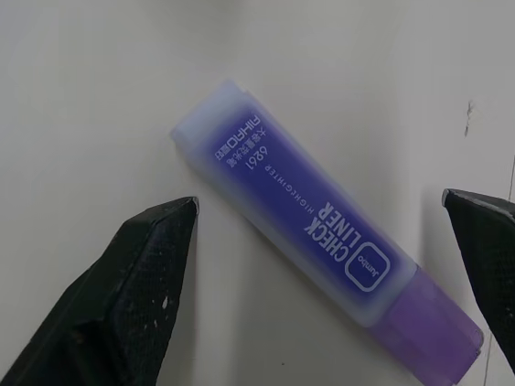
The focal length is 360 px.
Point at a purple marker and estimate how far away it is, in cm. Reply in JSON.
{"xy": [319, 247], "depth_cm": 10.0}
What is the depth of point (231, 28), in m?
0.113
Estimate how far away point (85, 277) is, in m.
0.064
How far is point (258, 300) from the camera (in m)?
0.111
